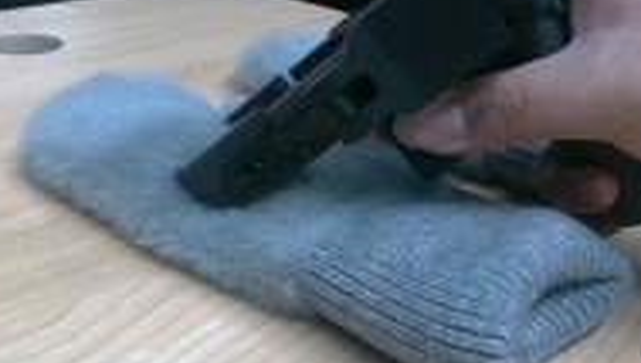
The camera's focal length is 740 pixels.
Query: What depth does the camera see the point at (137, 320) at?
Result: 21.3 cm
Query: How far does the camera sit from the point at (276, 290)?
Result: 22.0 cm
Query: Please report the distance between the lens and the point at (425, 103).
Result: 20.9 cm
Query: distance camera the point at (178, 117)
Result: 28.8 cm
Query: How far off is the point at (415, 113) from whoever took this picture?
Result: 22.4 cm
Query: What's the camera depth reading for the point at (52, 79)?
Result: 39.8 cm
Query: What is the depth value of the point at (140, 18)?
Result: 53.2 cm
